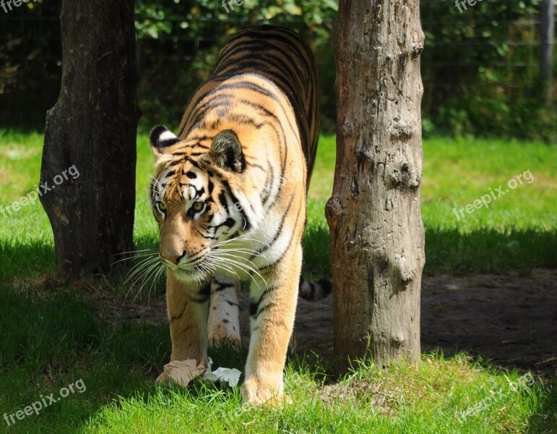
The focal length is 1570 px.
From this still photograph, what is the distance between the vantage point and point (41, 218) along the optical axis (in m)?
12.9

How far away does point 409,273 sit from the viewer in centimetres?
762

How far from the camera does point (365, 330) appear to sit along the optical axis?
771 centimetres

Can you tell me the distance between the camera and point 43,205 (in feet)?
33.3

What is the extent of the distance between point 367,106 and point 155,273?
11.2ft

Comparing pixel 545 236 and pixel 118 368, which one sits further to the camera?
pixel 545 236

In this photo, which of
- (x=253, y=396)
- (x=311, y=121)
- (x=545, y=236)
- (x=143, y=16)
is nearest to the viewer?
(x=253, y=396)

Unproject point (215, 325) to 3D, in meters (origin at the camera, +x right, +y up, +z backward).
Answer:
(-0.36, -0.63, -9.12)

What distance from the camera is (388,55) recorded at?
7.39 m

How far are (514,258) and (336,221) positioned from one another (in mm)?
4233

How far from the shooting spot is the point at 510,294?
10672 mm

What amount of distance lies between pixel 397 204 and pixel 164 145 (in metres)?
1.16

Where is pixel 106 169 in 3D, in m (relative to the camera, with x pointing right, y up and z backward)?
(-1.10, 0.30, -10.05)

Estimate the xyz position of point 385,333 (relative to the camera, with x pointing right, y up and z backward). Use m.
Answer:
(0.52, -0.57, -7.68)

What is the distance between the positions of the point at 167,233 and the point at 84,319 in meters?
2.00

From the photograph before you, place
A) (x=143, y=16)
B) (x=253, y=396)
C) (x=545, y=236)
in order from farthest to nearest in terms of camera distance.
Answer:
(x=143, y=16) > (x=545, y=236) > (x=253, y=396)

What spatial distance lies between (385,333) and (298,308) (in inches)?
103

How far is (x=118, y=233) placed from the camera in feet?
33.6

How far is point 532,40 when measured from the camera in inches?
836

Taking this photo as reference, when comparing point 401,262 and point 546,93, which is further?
point 546,93

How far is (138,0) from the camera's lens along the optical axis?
63.9 feet

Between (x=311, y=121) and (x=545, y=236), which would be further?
(x=545, y=236)

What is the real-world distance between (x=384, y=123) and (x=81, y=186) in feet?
10.00
